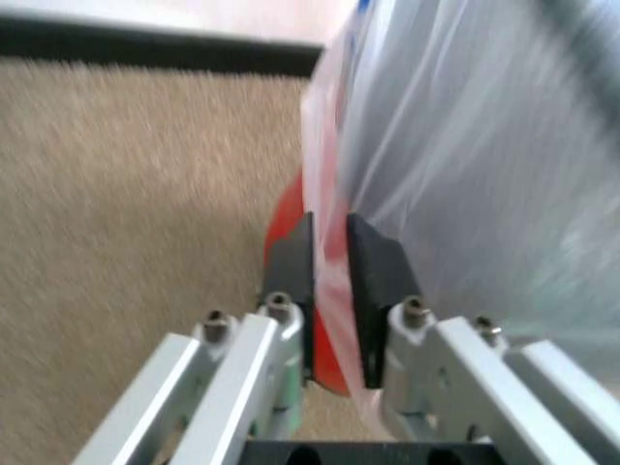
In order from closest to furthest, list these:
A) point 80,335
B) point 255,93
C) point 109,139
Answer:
1. point 80,335
2. point 109,139
3. point 255,93

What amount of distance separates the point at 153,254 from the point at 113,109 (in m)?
0.16

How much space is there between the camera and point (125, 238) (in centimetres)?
36.6

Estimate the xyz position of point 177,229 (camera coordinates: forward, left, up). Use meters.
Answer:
(0.391, 0.161, 0.006)

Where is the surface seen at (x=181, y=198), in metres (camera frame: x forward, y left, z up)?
(0.404, 0.161, 0.036)

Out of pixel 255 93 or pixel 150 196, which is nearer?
pixel 150 196

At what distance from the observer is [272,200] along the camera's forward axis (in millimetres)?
448

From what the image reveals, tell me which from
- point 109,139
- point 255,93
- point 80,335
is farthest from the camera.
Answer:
point 255,93

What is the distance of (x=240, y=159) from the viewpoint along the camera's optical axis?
0.45 meters

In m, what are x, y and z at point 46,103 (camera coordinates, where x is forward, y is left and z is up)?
(0.379, 0.315, 0.120)

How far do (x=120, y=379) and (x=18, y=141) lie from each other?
0.23 m

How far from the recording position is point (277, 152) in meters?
0.47

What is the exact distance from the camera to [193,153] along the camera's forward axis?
428mm

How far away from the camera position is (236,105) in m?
0.47

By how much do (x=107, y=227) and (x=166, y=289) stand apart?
0.09m

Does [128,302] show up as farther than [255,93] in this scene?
No

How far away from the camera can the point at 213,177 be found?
0.43 metres

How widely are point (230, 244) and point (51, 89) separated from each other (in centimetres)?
25.9

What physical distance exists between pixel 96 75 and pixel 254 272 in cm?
28.5

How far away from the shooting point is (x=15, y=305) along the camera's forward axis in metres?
0.31

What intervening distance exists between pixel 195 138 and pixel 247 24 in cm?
13.8

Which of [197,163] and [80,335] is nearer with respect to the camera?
[80,335]

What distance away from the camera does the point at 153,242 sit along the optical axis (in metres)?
0.38
